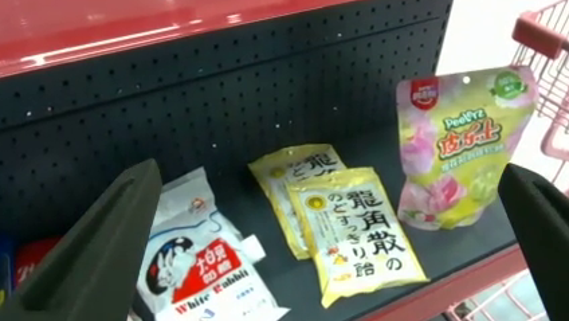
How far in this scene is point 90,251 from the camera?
0.09 m

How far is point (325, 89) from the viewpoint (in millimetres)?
654

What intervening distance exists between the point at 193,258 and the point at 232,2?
1.208 ft

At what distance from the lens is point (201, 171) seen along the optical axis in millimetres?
630

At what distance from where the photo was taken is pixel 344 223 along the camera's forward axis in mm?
556

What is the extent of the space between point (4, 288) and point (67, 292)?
526 mm

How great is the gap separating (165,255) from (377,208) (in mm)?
273

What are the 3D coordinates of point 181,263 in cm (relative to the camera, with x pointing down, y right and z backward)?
(11.7, -11.5, -49.4)

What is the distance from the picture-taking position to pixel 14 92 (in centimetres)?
48.8

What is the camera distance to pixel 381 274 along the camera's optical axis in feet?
1.67

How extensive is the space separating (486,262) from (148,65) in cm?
48.3

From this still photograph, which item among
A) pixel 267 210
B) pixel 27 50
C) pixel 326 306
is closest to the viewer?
pixel 27 50

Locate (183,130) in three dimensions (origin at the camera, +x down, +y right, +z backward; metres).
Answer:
(-0.037, -0.133, -0.596)

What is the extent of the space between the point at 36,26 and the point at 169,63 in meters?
0.39

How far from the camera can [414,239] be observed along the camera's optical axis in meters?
0.57

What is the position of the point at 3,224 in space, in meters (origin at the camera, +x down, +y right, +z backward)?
(0.082, -0.351, -0.561)

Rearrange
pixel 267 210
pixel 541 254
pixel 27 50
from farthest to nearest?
pixel 267 210, pixel 27 50, pixel 541 254

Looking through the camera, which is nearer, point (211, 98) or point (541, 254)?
point (541, 254)

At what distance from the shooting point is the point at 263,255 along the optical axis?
533 mm

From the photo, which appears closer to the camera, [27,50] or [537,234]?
[537,234]

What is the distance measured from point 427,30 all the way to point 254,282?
17.85 inches

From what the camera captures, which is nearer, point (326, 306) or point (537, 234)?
point (537, 234)

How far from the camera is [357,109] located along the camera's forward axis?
701 millimetres
